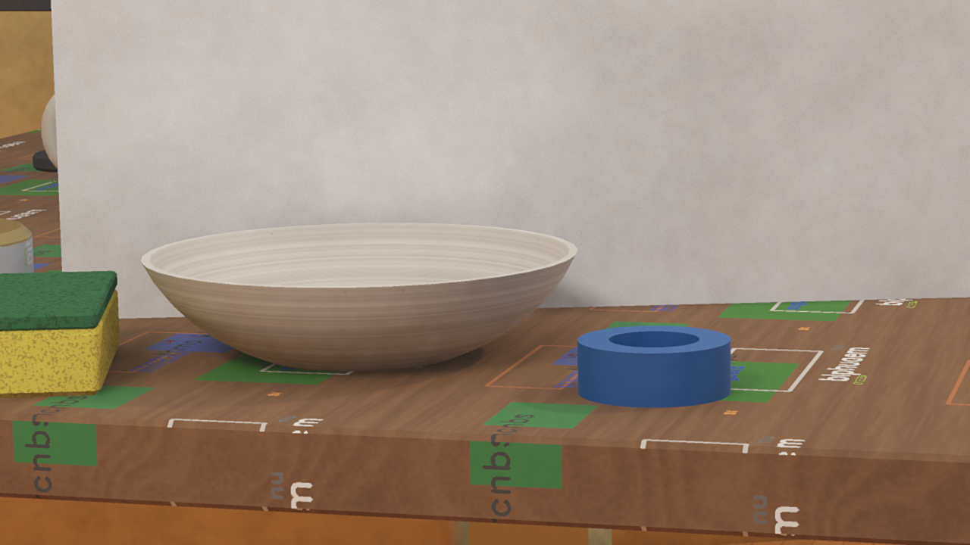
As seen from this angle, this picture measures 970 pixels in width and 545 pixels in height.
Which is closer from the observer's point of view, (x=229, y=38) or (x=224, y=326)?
(x=224, y=326)

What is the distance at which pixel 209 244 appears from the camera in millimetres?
1066

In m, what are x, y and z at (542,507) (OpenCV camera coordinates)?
(0.019, 0.077, 0.874)

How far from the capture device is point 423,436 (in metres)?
0.88

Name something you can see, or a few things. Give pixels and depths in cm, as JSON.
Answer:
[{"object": "bowl", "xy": [360, 312], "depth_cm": 94.4}]

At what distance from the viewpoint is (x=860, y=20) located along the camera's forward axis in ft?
3.63

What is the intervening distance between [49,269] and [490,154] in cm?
25.3

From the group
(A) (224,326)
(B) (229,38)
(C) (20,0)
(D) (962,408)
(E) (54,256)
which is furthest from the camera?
(C) (20,0)

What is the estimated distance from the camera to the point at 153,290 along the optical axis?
1.11 m

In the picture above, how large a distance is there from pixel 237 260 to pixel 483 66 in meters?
0.13

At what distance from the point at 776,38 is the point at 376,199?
0.18m

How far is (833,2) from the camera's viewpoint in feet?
3.63

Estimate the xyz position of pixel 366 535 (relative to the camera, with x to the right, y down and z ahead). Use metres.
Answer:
(-0.170, 0.377, 3.810)

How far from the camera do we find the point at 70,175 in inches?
43.29

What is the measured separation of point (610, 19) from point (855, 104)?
0.11 metres

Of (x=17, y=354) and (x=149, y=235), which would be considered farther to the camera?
(x=149, y=235)

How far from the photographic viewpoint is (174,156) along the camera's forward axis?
110.1 cm

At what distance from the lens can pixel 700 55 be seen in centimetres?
110.6
